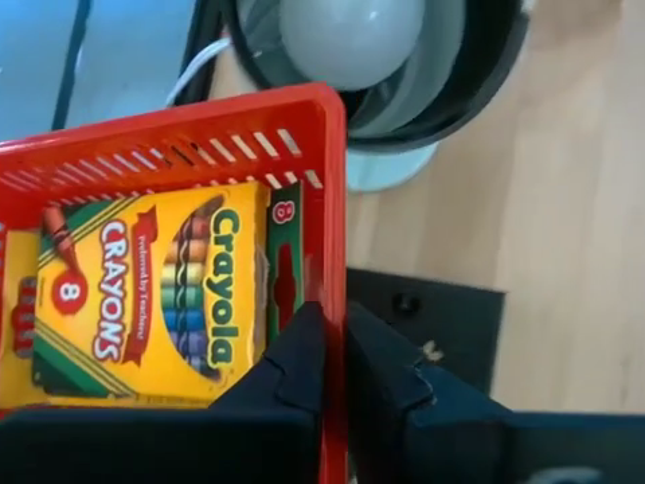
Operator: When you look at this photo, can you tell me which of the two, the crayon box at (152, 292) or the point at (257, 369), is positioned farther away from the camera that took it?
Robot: crayon box at (152, 292)
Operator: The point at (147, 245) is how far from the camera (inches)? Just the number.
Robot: 6
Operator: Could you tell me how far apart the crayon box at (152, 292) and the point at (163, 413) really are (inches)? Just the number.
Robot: 5
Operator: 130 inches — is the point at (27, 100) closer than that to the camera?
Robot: yes
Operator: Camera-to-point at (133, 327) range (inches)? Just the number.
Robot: 6
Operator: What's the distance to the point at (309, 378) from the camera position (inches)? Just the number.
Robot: 3
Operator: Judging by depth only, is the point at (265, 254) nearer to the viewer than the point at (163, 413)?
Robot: no
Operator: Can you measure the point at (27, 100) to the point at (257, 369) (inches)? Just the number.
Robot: 81
